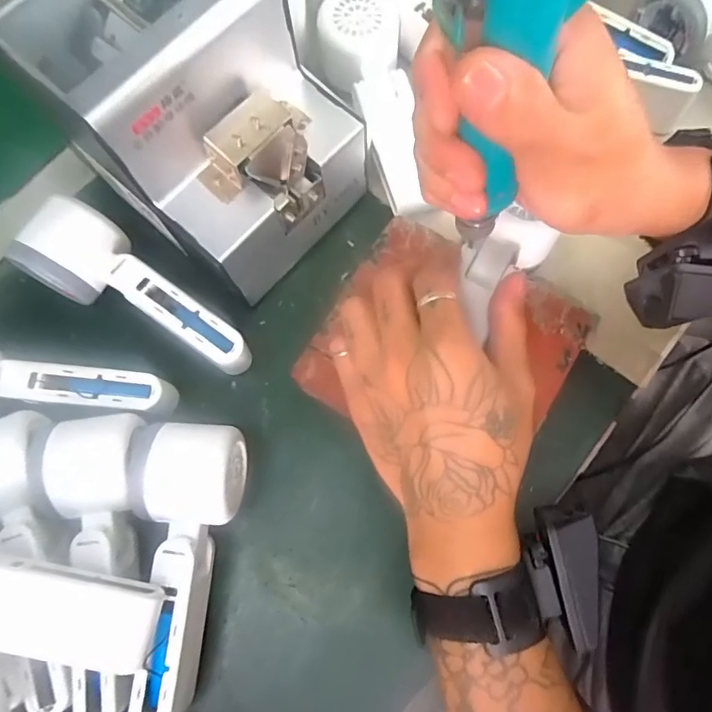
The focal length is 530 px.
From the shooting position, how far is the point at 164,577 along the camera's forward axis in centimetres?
29.0

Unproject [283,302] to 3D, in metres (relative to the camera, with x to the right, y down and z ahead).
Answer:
(-0.051, -0.038, 0.375)

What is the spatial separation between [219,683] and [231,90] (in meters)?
0.340

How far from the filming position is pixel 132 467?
31.1cm

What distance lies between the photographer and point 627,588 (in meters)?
0.413

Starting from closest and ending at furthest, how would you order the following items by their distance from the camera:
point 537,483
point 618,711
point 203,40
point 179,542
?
point 203,40, point 179,542, point 537,483, point 618,711

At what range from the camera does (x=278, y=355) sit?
0.368 metres

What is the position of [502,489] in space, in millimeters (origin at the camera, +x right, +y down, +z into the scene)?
(73, 66, 255)

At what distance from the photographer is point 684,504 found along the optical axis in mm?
409

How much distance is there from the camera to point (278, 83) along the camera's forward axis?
0.327 m

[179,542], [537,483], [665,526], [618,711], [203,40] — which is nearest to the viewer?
[203,40]

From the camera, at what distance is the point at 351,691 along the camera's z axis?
1.010 feet

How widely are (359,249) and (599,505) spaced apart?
0.325 meters

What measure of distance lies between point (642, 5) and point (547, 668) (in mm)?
439

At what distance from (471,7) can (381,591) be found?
0.976 ft

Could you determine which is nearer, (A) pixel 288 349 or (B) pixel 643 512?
(A) pixel 288 349

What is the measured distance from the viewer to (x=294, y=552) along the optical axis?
1.089ft

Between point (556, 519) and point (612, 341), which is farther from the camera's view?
point (612, 341)

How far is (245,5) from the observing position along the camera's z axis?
27.1cm

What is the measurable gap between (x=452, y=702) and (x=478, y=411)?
0.461 ft

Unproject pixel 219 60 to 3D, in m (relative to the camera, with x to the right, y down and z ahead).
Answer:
(-0.071, -0.154, 0.280)

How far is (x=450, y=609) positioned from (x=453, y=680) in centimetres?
3.3
